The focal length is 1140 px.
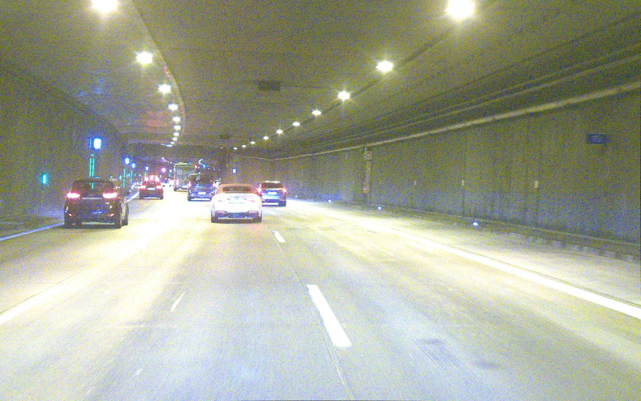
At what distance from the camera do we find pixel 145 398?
7823mm

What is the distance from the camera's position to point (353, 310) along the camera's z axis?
13.2 metres

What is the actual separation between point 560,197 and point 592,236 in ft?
10.00

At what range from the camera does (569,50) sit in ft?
90.3

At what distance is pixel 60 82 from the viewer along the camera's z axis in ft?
143

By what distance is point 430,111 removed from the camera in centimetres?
5216

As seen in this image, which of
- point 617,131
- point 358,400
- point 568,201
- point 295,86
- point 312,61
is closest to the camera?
point 358,400

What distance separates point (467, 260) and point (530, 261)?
1155mm

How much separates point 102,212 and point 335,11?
13.3m

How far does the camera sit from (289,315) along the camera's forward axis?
12.6 m

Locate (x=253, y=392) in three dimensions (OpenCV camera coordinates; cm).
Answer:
(-46, 139, 815)

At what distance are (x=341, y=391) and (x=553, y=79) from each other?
917 inches

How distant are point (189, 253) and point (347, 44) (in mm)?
8852

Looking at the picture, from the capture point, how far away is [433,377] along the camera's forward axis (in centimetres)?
874

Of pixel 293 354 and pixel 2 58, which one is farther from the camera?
pixel 2 58

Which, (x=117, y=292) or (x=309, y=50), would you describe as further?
(x=309, y=50)

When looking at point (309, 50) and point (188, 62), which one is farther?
point (188, 62)

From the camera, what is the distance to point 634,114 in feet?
83.8

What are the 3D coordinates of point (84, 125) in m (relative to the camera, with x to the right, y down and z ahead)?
(-11.36, -3.42, 55.47)

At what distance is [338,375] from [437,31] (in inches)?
715

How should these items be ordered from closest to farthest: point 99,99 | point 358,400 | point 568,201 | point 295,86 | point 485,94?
point 358,400 < point 568,201 < point 485,94 < point 295,86 < point 99,99

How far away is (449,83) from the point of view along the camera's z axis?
3935 cm

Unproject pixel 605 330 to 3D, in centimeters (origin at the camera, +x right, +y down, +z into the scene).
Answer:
(290, 135, 1155)
